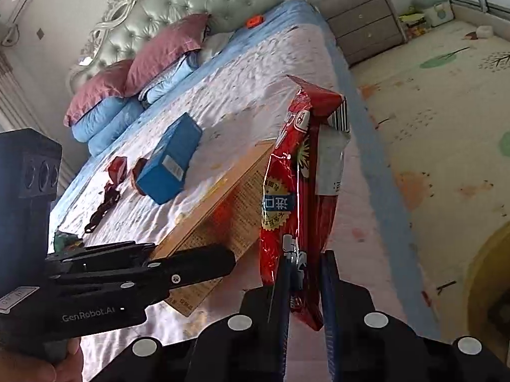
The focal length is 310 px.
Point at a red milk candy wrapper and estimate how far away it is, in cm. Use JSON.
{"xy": [304, 169], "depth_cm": 11.1}
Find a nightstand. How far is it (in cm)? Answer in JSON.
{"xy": [362, 20], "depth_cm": 158.1}
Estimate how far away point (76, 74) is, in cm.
194.6
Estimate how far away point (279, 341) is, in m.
0.074
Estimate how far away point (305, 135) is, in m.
0.110
